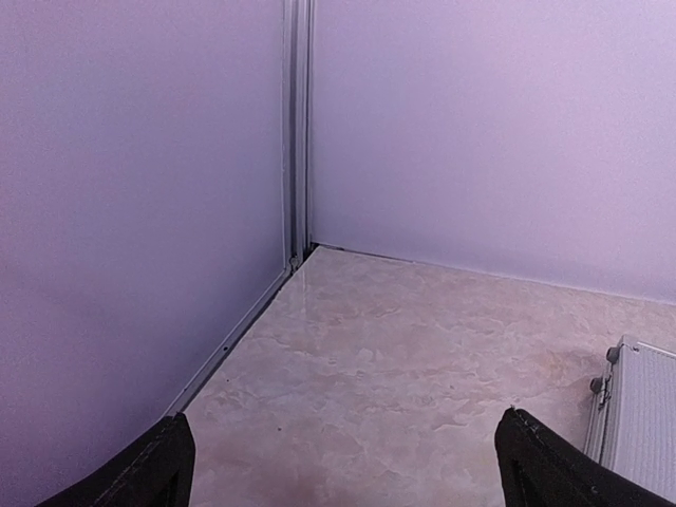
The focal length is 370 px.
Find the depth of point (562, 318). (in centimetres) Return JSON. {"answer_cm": 37.5}
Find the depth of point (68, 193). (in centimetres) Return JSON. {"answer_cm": 18.1}
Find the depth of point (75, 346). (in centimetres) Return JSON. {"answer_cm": 19.7}
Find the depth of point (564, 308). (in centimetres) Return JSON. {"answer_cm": 39.2}
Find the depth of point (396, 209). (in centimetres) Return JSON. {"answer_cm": 50.1}
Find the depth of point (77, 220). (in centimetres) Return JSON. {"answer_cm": 19.1}
